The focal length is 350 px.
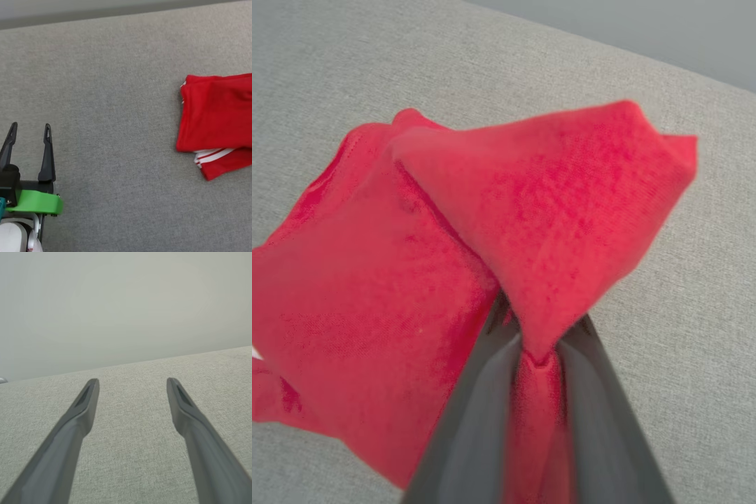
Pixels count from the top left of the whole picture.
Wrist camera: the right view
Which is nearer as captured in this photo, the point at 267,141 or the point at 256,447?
the point at 256,447

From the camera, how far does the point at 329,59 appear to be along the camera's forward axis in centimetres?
27.3

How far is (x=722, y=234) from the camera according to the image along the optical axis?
9.46 inches

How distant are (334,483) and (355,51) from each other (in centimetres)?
30.0

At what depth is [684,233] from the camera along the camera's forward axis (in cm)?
23.7

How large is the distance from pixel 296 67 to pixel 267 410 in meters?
0.243

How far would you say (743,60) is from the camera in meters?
0.432

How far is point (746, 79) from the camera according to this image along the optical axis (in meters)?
0.451

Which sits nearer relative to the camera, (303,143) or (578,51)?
(303,143)

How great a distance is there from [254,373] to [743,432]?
0.274 meters

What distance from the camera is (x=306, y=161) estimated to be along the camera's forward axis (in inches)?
9.32

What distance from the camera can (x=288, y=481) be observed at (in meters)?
0.182

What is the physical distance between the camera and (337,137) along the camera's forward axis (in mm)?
245

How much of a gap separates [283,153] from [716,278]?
307 mm

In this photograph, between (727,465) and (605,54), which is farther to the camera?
(605,54)

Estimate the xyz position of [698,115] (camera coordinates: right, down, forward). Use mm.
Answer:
(169, -118, 287)

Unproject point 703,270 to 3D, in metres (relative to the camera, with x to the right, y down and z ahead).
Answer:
(0.137, 0.013, 0.228)

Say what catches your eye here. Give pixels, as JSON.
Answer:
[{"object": "red jersey T-shirt", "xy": [372, 294]}]
